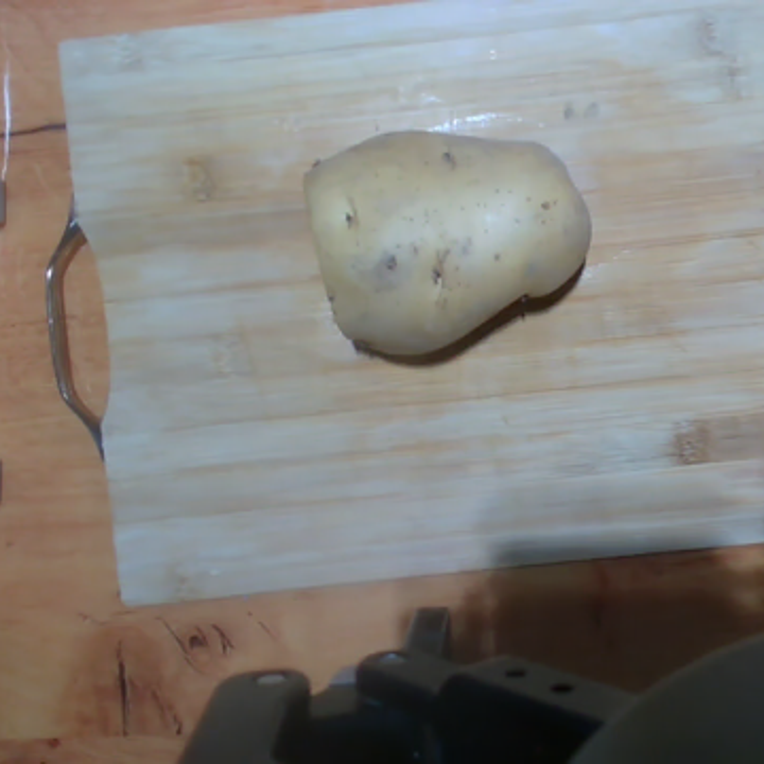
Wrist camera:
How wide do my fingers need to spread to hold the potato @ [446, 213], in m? 0.098 m.
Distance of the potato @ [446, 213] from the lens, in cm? 34.8 cm.
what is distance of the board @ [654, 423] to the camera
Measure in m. 0.411 m.
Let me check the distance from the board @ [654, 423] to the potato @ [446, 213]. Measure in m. 0.133 m.
